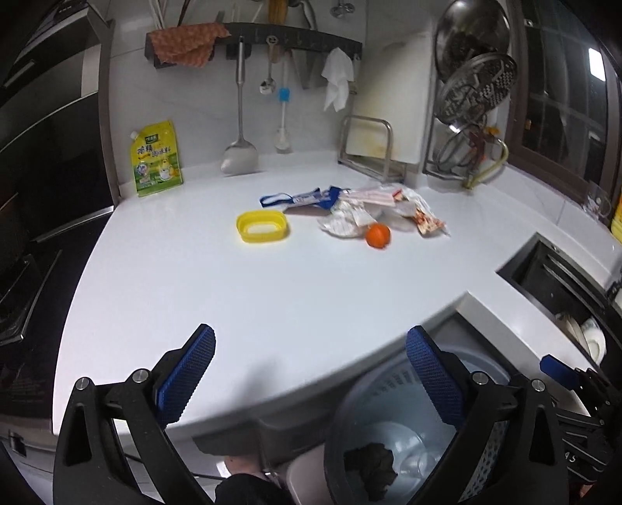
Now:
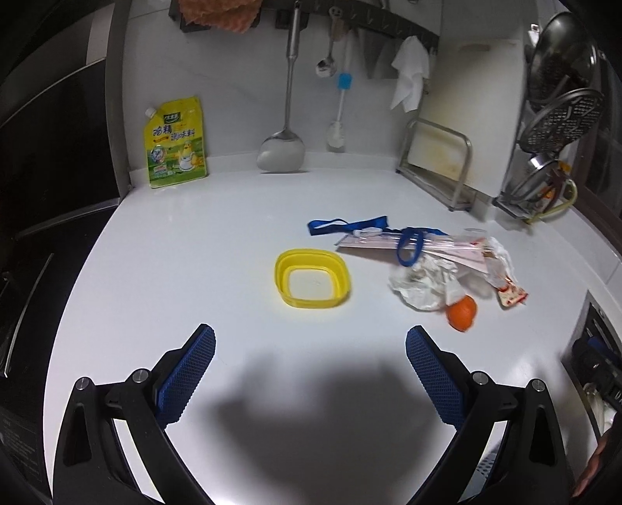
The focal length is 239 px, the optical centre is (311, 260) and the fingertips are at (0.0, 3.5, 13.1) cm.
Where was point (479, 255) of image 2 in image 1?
[389, 197]
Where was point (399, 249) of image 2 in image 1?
[324, 201]
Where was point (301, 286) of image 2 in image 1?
[254, 229]
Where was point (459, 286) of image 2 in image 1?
[369, 216]
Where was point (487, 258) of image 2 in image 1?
[401, 201]
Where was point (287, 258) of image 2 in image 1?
[244, 217]
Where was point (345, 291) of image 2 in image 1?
[285, 230]
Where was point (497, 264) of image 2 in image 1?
[410, 204]
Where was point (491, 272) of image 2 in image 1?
[400, 207]
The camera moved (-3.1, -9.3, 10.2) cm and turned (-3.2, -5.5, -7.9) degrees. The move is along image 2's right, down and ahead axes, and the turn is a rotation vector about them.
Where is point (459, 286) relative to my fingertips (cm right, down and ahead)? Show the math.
Same point in image 1: (369, 216)
Lens distortion: too large to triangulate
Depth ≈ 20.8 cm
Right of the camera ≈ 15.1 cm
Down from the camera ≈ 2.6 cm
Offset = (right, down, depth) - fingertips = (15.1, 2.6, 20.8) - (0.0, 3.5, 13.1) = (15.1, -0.9, 7.7) cm
Is that point where the fingertips would close? no
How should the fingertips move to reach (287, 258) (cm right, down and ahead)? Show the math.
Same point in image 1: (244, 217)
Lens distortion: small
Without the rotation = (244, 217) rotated by (3.2, 5.5, 7.9) degrees = (275, 197)
Disparity in y = 197 - 258 = -61 px
Pixels from centre = 197 - 260 = -63 px
Depth = (focal length * move down - pixels from centre * move ahead) / disparity = (239 * (-9.3) - (-63) * 10.2) / (-61) = (-2222.7 - (-642.6)) / (-61) = -1580.1 / (-61) = 25.9 cm
Right of the camera = (x - centre x) * depth / focal length = (287 - 311) * 25.9 / 239 = -2.6 cm
Down from the camera = (y - centre y) * depth / focal length = (258 - 260) * 25.9 / 239 = -0.2 cm
Offset = (right, down, depth) - fingertips = (-2.6, -0.2, 25.9) - (0.0, 3.5, 13.1) = (-2.6, -3.7, 12.8) cm
Is that point where the fingertips would close? no
